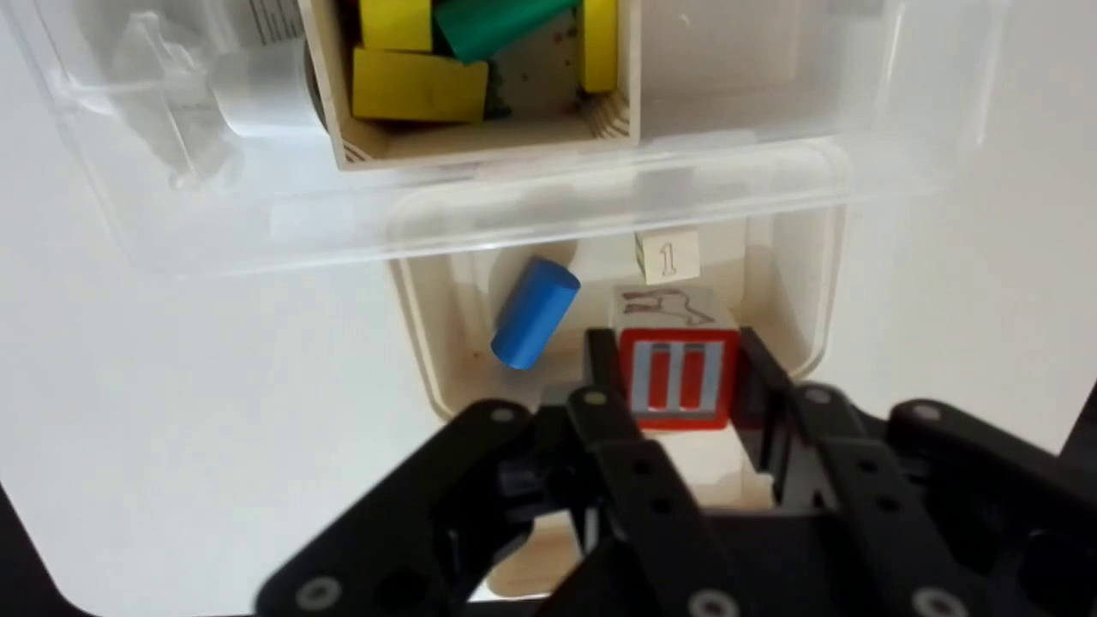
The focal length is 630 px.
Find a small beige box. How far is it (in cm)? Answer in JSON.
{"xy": [514, 146], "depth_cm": 27.9}
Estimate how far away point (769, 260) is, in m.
0.396
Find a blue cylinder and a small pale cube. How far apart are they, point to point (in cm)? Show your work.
Blue cylinder: at (536, 313), depth ≈ 37.0 cm
Small pale cube: at (672, 257), depth ≈ 38.4 cm
Offset across the image ≈ 8.9 cm
Depth offset = 38.4 − 37.0 = 1.4 cm
Total distance = √(offset across the image² + depth offset²) = √(8.9² + 1.4²) = 9.0 cm
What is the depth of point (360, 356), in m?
0.400
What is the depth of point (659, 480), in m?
0.093
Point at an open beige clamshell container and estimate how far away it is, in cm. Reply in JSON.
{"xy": [466, 381], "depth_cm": 39.1}
